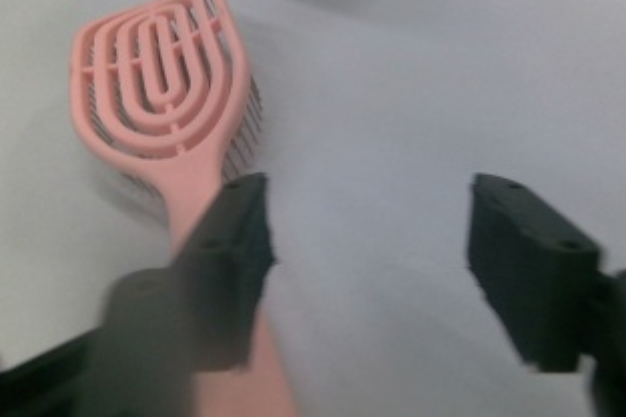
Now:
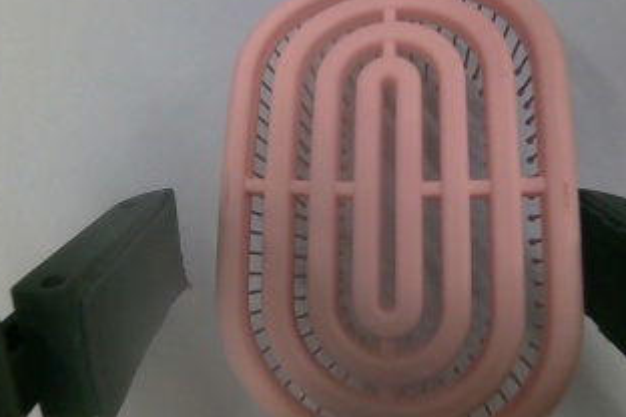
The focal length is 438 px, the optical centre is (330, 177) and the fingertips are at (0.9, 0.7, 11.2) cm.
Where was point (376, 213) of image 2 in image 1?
[152, 62]
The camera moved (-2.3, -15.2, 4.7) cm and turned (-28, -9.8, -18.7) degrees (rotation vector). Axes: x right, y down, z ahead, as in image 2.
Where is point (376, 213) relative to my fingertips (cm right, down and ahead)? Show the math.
In image 1: (152, 62)
Lens distortion: small
With the camera's turn undone = (152, 62) rotated by (28, 9.8, 18.7) degrees = (289, -269)
Disparity in y = -269 - 213 = -482 px
Pixels from centre = -269 - 177 = -446 px
Depth = (focal length * move down - pixels from centre * move ahead) / disparity = (438 * (-15.2) - (-446) * 4.7) / (-482) = (-6657.6 - (-2096.2)) / (-482) = -4561.4 / (-482) = 9.5 cm
Right of the camera = (x - centre x) * depth / focal length = (376 - 330) * 9.5 / 438 = 1.0 cm
Down from the camera = (y - centre y) * depth / focal length = (213 - 177) * 9.5 / 438 = 0.8 cm
From the fingertips = (right, down, depth) - fingertips = (1.0, 0.8, 9.5) - (0.9, 0.7, 11.2) = (0.1, 0.1, -1.7) cm
Would closing now pinch that exact spot? yes
